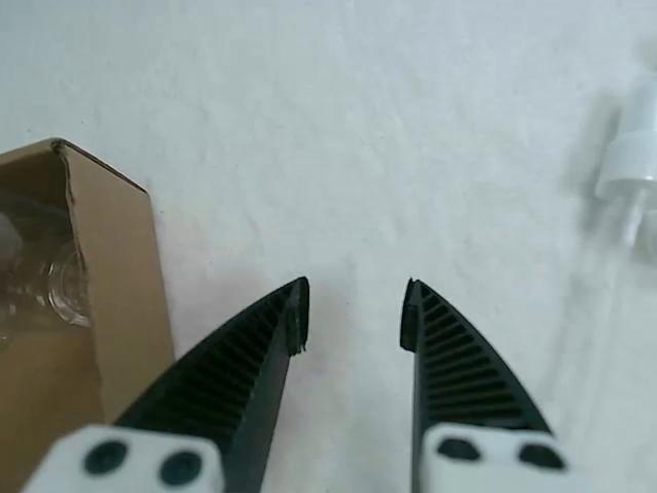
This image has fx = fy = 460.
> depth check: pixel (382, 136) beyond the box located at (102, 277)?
yes
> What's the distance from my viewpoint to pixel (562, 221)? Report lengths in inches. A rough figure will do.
7 inches or so.
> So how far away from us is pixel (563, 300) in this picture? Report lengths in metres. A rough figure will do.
Its depth is about 0.17 metres.
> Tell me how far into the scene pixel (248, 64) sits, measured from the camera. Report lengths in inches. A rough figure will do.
Depth: 9 inches.
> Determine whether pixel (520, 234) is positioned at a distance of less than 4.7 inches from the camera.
no
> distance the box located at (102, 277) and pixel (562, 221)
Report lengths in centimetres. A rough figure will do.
My estimate is 16 centimetres.
